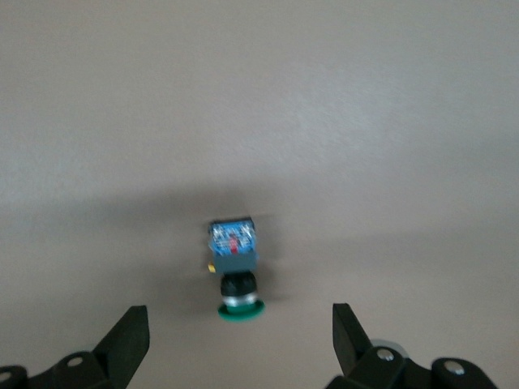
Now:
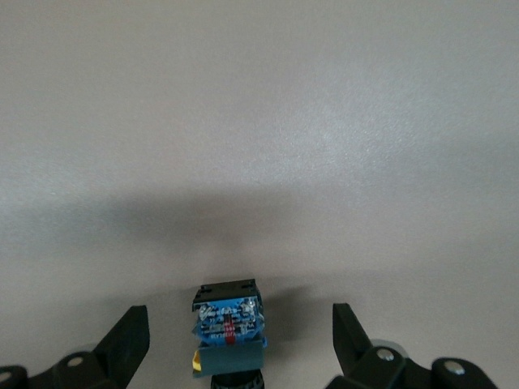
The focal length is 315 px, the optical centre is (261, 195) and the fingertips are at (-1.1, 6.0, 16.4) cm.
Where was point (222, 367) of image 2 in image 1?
[229, 269]
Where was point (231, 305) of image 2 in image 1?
[235, 228]
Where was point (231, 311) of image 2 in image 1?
[235, 232]
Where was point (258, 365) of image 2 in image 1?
[252, 268]
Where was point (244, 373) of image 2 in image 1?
[243, 273]
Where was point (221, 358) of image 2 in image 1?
[228, 264]
